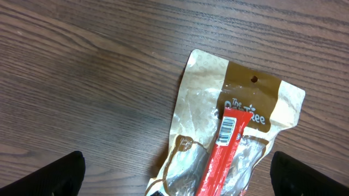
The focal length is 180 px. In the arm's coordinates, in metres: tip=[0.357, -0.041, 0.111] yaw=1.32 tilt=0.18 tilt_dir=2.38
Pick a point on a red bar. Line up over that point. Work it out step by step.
Red bar: at (226, 147)
Spot straight below the gripper: (165, 96)
Offset right in the image ≈ 0.065 m
Offset up in the image ≈ -0.047 m
Image right, in the arm's axes = (cos(yaw), sin(yaw)) = (cos(1.32), sin(1.32)) = (0.248, 0.969)
Image up, in the arm's axes = (-sin(yaw), cos(yaw)) = (-0.969, 0.248)
Move = offset right × image right + offset up × image up = 0.065 × (0.248, 0.969) + (-0.047) × (-0.969, 0.248) = (0.062, 0.051) m
Goal = tip + move = (0.357, -0.041) + (0.062, 0.051) = (0.419, 0.010) m
Length of the move = √(0.062² + 0.051²) = 0.080 m
Lined up already (within 0.02 m)? 0.080 ≥ 0.02, so no
